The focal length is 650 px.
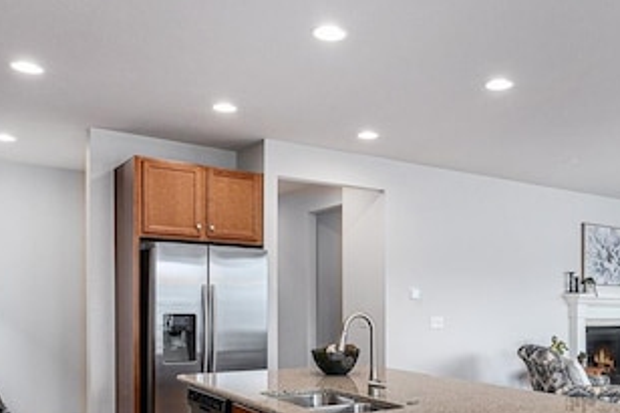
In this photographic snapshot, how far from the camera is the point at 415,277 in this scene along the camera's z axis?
6.28 metres

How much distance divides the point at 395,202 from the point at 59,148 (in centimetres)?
303

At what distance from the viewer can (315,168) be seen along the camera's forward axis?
5.77 m

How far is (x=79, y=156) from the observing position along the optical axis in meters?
6.46

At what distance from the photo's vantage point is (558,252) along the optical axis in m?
7.41

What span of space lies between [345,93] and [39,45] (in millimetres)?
1706

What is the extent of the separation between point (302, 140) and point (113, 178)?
1.53m

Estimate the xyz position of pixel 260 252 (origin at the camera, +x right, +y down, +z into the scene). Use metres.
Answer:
(-0.37, 0.38, 5.25)

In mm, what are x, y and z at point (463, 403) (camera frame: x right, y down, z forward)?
(654, 835, 2645)

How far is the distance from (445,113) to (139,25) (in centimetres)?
218

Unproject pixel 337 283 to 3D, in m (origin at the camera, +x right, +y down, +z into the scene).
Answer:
(0.34, 0.91, 7.66)

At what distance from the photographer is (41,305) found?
269 inches

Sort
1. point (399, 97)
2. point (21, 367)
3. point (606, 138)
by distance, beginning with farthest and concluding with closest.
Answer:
1. point (21, 367)
2. point (606, 138)
3. point (399, 97)

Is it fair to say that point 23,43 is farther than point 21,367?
No

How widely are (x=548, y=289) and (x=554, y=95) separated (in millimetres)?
3749

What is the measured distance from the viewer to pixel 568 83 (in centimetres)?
388

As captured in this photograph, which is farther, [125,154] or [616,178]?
[616,178]

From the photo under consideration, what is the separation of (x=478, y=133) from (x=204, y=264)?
2347mm

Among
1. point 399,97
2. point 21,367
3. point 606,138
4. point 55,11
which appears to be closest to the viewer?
point 55,11

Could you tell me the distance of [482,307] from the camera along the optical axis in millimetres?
6708

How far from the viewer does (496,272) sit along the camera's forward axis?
6858 millimetres

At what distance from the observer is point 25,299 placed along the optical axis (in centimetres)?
678

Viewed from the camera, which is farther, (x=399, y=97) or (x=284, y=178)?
(x=284, y=178)
